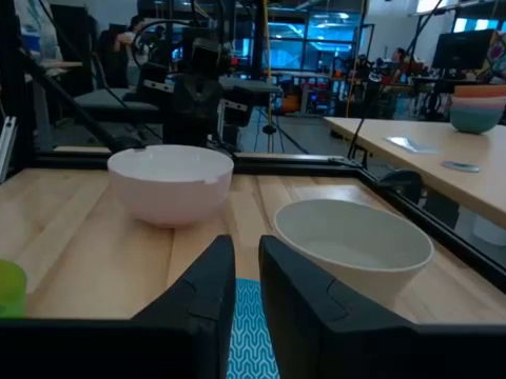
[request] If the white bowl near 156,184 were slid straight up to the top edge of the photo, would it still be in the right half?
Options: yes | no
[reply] no
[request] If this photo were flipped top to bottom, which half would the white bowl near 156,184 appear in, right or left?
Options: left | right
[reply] left
